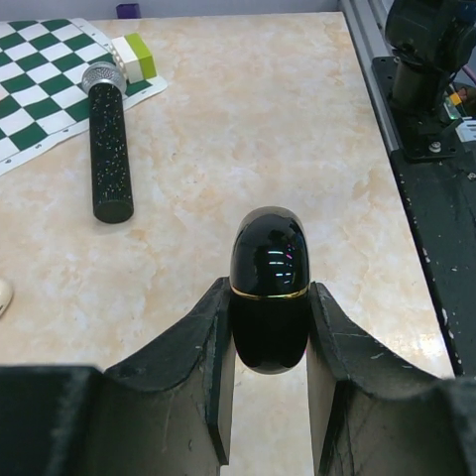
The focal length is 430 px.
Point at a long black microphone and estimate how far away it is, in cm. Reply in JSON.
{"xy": [103, 81], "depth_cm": 50.8}
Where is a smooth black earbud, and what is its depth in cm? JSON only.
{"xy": [270, 258], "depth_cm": 11.6}
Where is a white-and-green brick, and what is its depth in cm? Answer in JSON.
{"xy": [132, 55], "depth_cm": 55.9}
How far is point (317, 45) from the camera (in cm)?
63.1
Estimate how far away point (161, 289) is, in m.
0.40
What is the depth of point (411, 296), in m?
0.39
